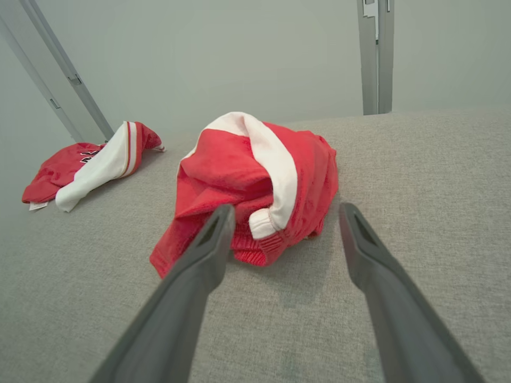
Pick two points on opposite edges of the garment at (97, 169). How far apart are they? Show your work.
True size ≈ 15.8 cm
Endpoints: (56, 200), (151, 130)
Size in pixels = √((151 − 56)² + (200 − 130)²) = 118 px
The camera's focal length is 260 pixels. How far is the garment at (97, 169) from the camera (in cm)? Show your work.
Distance = focal length × true size ÷ size in pixels = 260 × 15.8 ÷ 118 = 34.8 cm
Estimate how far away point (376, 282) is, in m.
0.08
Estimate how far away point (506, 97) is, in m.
0.51
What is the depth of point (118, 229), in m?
0.29
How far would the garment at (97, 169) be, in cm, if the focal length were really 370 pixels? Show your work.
Distance = focal length × true size ÷ size in pixels = 370 × 15.8 ÷ 118 = 49.5 cm
